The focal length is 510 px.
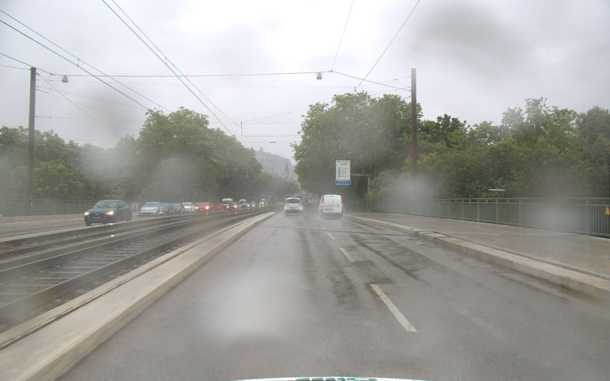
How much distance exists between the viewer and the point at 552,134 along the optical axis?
2187 inches

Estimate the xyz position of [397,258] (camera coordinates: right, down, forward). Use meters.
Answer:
(2.05, 1.59, 12.05)

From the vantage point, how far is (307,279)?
29.1ft

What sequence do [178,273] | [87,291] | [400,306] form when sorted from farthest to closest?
[178,273] → [87,291] → [400,306]

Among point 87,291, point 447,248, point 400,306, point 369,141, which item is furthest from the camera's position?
point 369,141

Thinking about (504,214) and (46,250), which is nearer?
(46,250)

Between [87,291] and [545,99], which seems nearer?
[87,291]

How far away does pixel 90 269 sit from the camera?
9929mm

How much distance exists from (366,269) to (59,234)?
11.7 meters

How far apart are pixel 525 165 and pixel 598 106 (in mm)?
23008

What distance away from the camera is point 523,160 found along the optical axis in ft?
156

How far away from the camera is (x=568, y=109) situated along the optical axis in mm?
55954

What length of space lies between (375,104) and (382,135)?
504cm

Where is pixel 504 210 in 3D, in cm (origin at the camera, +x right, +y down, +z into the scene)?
(861, 98, 2272)

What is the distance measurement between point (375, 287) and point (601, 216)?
10795 millimetres

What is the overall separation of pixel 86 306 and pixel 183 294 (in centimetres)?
169

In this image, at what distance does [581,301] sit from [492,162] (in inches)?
1685

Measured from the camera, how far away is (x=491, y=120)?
187 feet

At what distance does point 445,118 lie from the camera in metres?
66.8

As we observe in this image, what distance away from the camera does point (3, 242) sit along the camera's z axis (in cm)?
1496

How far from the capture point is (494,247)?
42.7 feet

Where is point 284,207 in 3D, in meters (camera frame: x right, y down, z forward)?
(-2.40, 1.85, 48.52)

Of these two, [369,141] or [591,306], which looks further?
[369,141]
